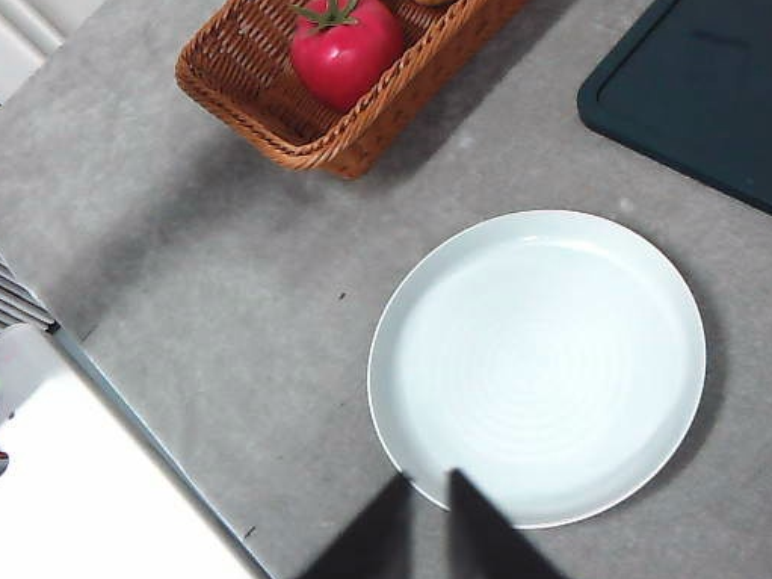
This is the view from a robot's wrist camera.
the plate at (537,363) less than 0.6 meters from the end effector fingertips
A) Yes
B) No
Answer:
A) Yes
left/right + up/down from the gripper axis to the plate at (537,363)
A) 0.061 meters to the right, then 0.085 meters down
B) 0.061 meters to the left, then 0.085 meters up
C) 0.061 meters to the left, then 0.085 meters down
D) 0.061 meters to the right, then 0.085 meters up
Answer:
A) 0.061 meters to the right, then 0.085 meters down
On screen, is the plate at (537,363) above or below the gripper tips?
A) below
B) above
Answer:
B) above
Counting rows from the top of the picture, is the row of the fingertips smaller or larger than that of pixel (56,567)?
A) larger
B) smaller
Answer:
B) smaller
